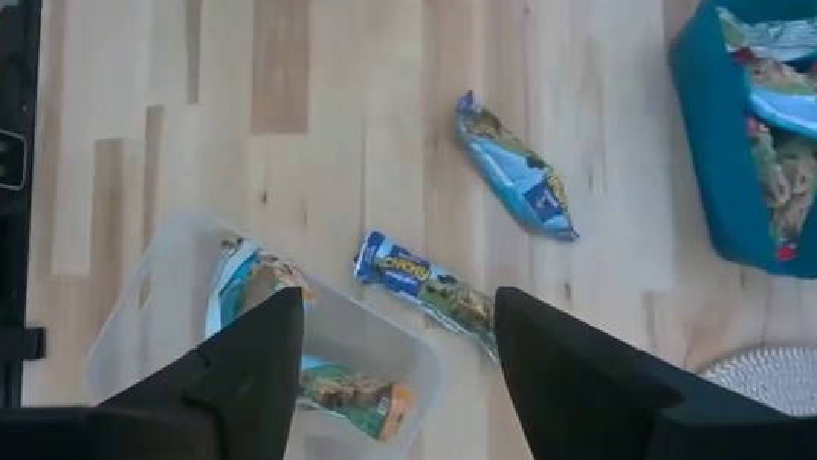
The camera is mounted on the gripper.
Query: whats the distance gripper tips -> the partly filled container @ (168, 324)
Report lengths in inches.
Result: About 12.7 in.
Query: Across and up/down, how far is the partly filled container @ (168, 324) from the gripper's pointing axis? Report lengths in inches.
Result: Left: 6.1 in; down: 6.1 in.
